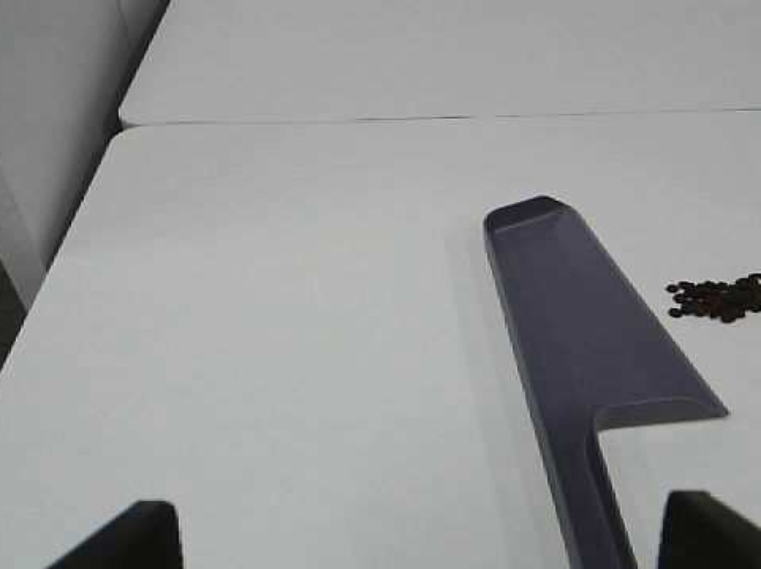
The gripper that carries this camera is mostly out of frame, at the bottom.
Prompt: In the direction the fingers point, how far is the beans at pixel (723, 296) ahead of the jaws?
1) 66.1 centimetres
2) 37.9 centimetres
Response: 2

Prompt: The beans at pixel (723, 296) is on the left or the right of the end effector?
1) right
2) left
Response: 1

